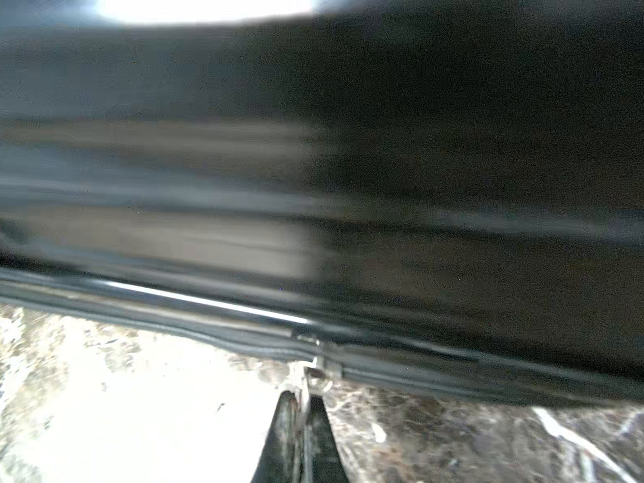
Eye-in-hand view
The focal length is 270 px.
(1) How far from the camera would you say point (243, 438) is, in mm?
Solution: 149 mm
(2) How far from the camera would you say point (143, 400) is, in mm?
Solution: 159 mm
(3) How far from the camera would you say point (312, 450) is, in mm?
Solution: 67 mm
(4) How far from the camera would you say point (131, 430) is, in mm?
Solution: 150 mm
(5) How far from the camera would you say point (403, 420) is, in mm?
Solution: 155 mm
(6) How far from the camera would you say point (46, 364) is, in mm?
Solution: 171 mm
